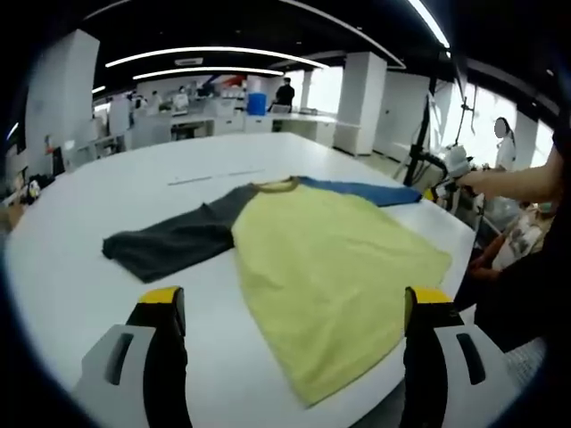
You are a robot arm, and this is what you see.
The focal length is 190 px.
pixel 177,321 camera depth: 0.067 m
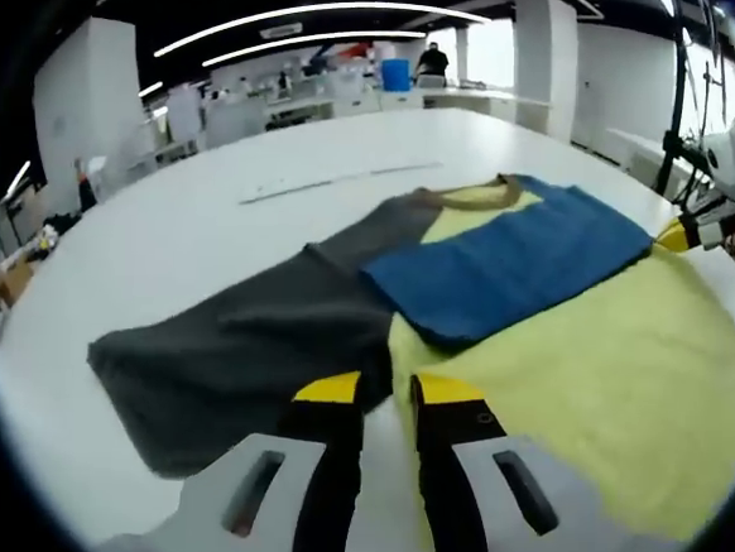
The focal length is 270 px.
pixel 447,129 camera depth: 0.555 m
